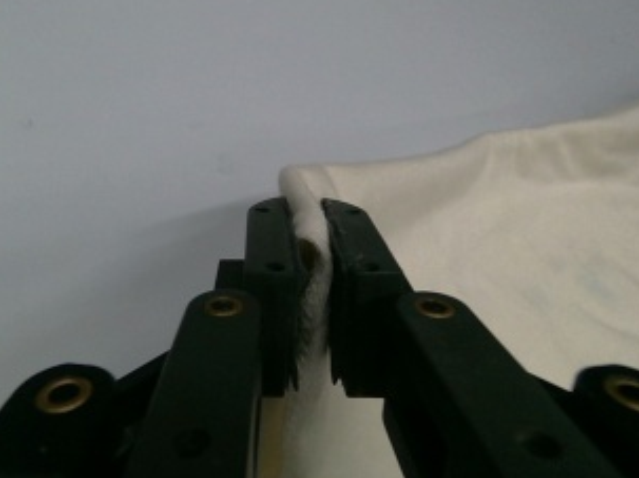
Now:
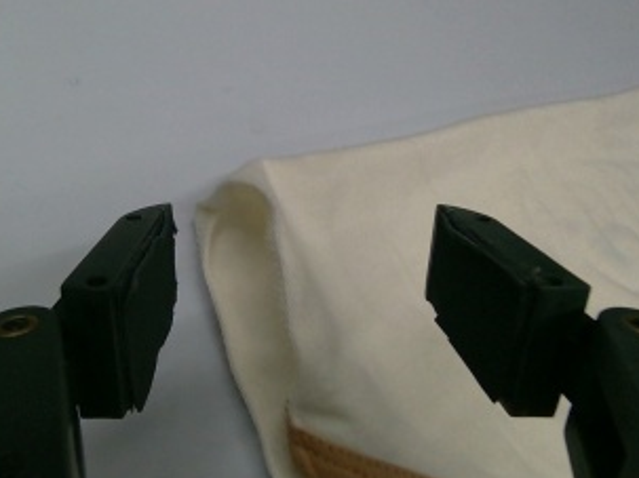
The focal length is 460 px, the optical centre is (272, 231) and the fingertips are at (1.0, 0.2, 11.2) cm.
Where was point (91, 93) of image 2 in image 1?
[49, 135]
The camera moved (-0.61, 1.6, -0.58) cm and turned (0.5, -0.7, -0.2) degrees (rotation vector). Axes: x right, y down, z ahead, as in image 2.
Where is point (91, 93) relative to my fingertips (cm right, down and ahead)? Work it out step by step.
Match in image 1: (49, 135)
Lens distortion: small
With the camera's turn undone = (49, 135) rotated by (-0.5, 0.7, 0.2) degrees = (57, 139)
Disparity in y = 139 - 93 = 46 px
Pixels from centre = 139 - 231 = -92 px
Depth = (focal length * move down - pixels from centre * move ahead) / disparity = (460 * 1.6 - (-92) * (-0.58)) / 46 = (736 - 53.36) / 46 = 682.64 / 46 = 14.8 cm
Right of the camera = (x - centre x) * depth / focal length = (91 - 272) * 14.8 / 460 = -5.8 cm
Down from the camera = (y - centre y) * depth / focal length = (93 - 231) * 14.8 / 460 = -4.4 cm
Offset = (right, down, depth) - fingertips = (-5.8, -4.4, 14.8) - (1.0, 0.2, 11.2) = (-6.8, -4.6, 3.6) cm
Would the fingertips close on that exact spot? no
